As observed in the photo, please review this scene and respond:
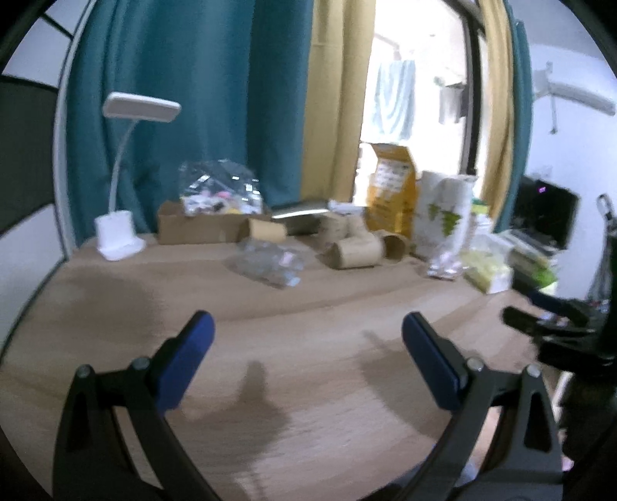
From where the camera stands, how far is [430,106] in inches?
57.84

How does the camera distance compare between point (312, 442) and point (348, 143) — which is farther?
point (348, 143)

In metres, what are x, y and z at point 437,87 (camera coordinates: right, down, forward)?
(1.132, -1.413, 1.456)

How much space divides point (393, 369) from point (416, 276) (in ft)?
0.856

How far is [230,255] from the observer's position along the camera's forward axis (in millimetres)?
450

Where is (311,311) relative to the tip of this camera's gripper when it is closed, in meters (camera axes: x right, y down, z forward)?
(0.006, 0.050, 0.196)

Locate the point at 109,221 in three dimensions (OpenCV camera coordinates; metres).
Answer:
(-0.404, -0.061, 0.357)

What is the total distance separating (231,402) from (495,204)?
1391 millimetres

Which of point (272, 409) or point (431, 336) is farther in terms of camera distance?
point (272, 409)

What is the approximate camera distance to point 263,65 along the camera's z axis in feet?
1.416

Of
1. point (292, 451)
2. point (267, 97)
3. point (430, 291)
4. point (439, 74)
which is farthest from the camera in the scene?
point (439, 74)

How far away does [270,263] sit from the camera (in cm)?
35.0

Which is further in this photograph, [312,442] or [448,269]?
[448,269]

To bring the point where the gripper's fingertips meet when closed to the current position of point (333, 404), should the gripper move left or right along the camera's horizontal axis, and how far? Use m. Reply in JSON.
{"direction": "right", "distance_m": 0.026}

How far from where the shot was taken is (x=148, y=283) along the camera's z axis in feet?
1.049

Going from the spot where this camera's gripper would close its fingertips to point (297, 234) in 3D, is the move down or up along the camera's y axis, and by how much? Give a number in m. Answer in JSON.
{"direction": "up", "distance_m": 0.075}

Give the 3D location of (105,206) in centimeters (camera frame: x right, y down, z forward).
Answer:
(-46.6, -10.2, 39.4)

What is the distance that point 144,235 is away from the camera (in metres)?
0.475

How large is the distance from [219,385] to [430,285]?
0.405 m

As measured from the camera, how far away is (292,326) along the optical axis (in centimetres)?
29.2

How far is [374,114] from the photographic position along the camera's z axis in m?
1.515

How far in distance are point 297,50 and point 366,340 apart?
0.570m

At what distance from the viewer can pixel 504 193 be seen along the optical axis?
0.904m

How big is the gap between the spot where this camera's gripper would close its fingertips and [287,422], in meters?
0.125

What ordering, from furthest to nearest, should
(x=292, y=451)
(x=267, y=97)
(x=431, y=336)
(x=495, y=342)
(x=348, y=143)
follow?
(x=348, y=143), (x=267, y=97), (x=495, y=342), (x=292, y=451), (x=431, y=336)

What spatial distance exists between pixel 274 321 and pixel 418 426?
217 millimetres

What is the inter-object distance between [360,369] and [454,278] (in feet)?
1.069
